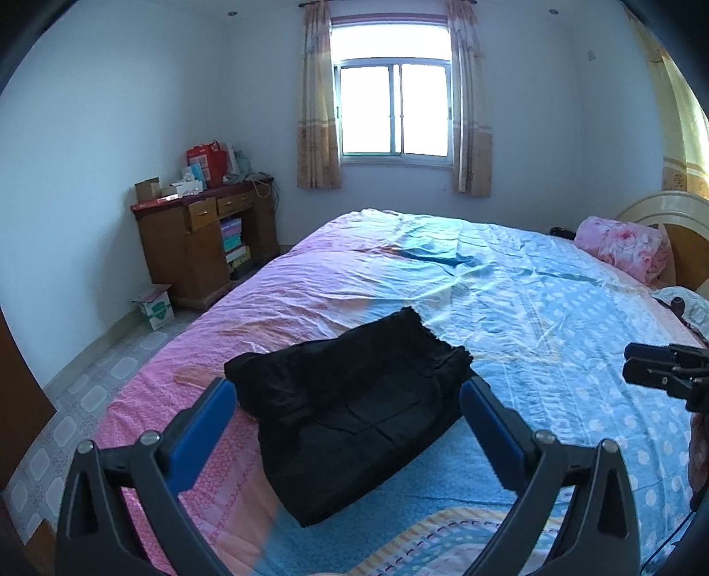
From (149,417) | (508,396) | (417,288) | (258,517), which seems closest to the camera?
(258,517)

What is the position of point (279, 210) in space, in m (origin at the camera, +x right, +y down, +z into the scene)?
(-0.648, -0.909, 2.489)

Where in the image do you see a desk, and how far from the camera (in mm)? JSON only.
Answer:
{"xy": [208, 248], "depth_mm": 1657}

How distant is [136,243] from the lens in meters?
1.533

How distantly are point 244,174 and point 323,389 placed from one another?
2.432 m

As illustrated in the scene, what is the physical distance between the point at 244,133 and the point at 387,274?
8.076ft

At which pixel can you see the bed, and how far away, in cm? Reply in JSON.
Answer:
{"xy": [554, 310], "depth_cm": 51.7}

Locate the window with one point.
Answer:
(392, 111)

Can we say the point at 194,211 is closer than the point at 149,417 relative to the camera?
No

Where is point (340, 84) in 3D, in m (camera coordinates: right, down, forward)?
(-0.049, -1.969, 1.857)

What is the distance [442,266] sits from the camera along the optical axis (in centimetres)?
75.2

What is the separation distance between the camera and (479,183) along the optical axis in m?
1.841

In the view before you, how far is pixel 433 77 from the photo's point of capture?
1662 millimetres

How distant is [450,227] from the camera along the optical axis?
1.168m

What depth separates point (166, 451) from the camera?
0.058 meters

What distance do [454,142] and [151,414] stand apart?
2.373 metres

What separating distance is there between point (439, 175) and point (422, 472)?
2.270 meters

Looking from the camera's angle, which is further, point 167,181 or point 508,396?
point 167,181

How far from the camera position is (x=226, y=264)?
1855 mm

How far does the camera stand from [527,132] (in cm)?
156.2
